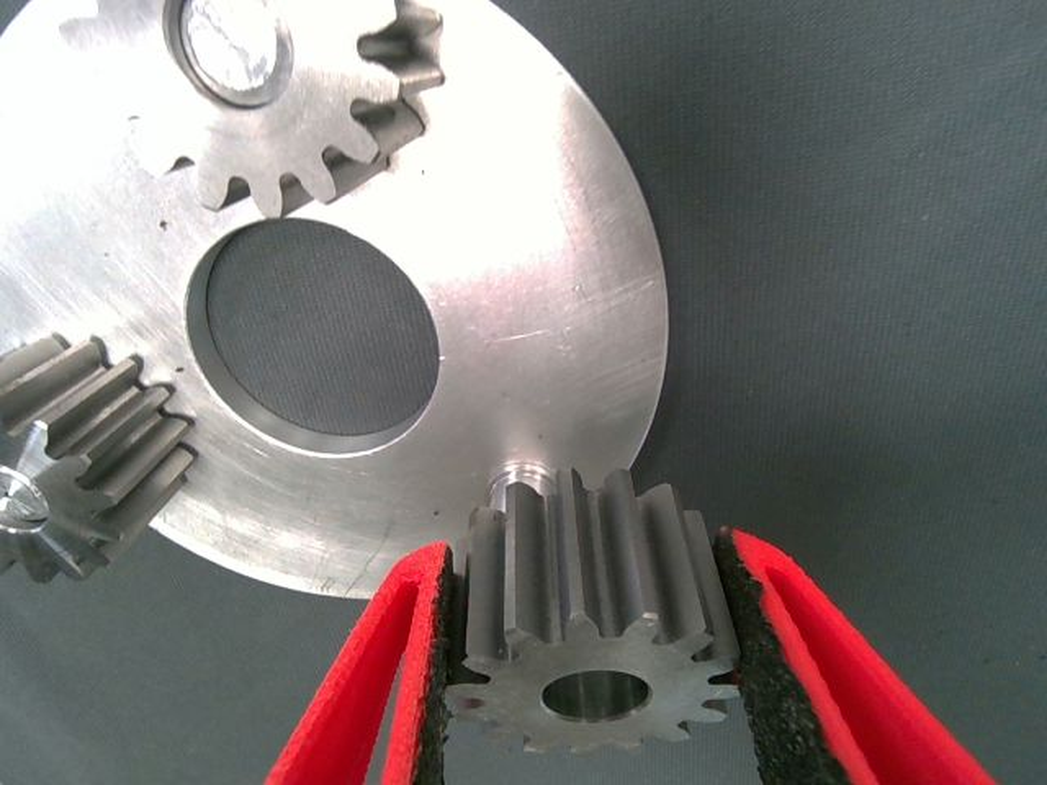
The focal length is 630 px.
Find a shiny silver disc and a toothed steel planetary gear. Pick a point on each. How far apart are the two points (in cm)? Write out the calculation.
Shiny silver disc: pixel (511, 213), depth ≈ 10.6 cm
Toothed steel planetary gear: pixel (92, 457), depth ≈ 10.6 cm
Difference across the image ≈ 8.2 cm
Depth difference = 10.6 - 10.6 = 0.0 cm
Total distance = sqrt(difference across the image^2 + depth difference^2) = sqrt(8.2^2 + 0.0^2) = 8.2 cm
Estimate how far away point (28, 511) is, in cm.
10.7
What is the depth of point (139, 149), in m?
0.081
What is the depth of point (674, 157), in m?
0.103
